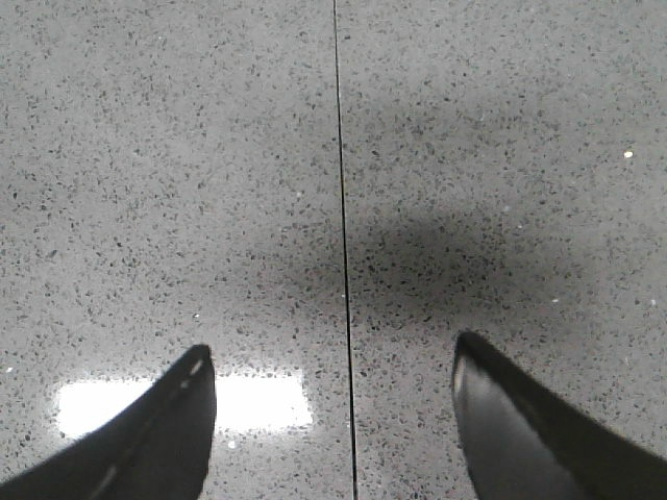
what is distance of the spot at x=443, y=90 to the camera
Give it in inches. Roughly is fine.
11 inches.
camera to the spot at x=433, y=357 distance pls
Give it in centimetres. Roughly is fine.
27 centimetres.
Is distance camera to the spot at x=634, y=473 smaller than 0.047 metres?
No.
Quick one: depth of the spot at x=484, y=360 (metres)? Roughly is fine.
0.10 metres.
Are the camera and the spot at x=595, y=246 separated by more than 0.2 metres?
Yes.
